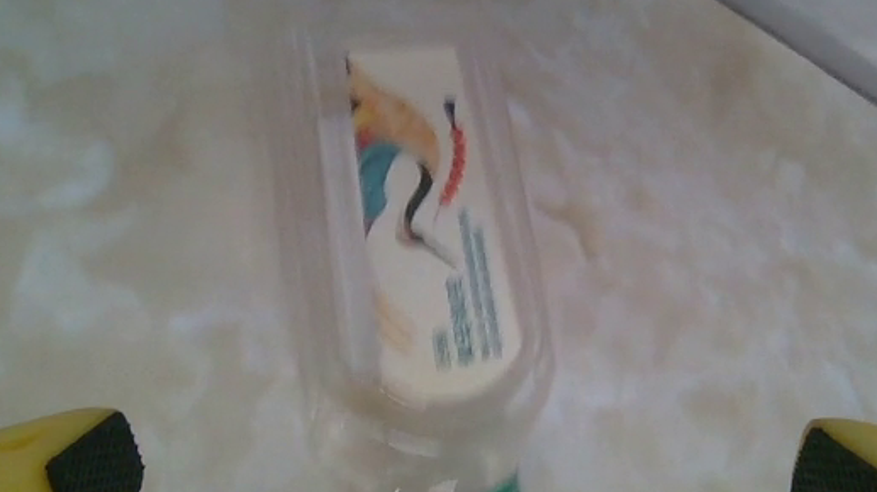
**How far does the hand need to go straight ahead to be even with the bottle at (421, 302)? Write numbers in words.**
seven centimetres

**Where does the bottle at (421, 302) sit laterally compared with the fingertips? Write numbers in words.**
left by one centimetre

